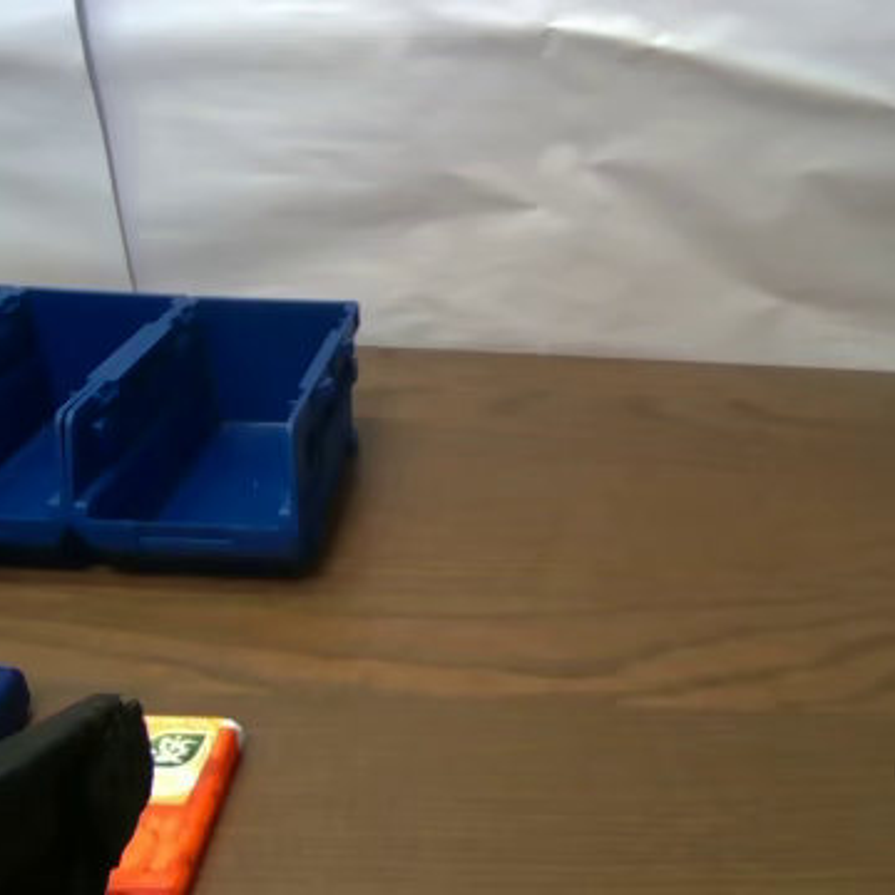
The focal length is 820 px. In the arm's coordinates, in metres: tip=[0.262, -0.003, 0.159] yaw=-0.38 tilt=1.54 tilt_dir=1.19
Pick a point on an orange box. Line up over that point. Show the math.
Orange box: at (187, 764)
Spot straight below the gripper: below the picture
Gap right in the picture: about -0.110 m
Gap up in the picture: about 0.107 m
Picture right, in the arm's axes = (cos(yaw), sin(yaw)) = (cos(-0.38), sin(-0.38)) = (0.929, -0.371)
Picture up, in the arm's axes = (-sin(yaw), cos(yaw)) = (0.371, 0.929)
Move = gap right * picture right + gap up * picture up = -0.110 * (0.929, -0.371) + 0.107 * (0.371, 0.929) = (-0.062, 0.140) m
New position = tip + move = (0.262, -0.003) + (-0.062, 0.140) = (0.200, 0.137) m
Distance to move = sqrt((-0.062)^2 + 0.140^2) = 0.153 m
Lined up to begin with (within 0.02 m)? 0.153 >= 0.02, so no
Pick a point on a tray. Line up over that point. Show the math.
Tray: at (215, 473)
Spot straight below the gripper: below the picture
Gap right in the picture: about -0.172 m
Gap up in the picture: about 0.305 m
Picture right, in the arm's axes = (cos(yaw), sin(yaw)) = (cos(-0.38), sin(-0.38)) = (0.929, -0.371)
Picture up, in the arm's axes = (-sin(yaw), cos(yaw)) = (0.371, 0.929)
Move = gap right * picture right + gap up * picture up = -0.172 * (0.929, -0.371) + 0.305 * (0.371, 0.929) = (-0.047, 0.347) m
New position = tip + move = (0.262, -0.003) + (-0.047, 0.347) = (0.215, 0.344) m
Distance to move = sqrt((-0.047)^2 + 0.347^2) = 0.350 m
Lined up to begin with (within 0.02 m)? 0.350 >= 0.02, so no
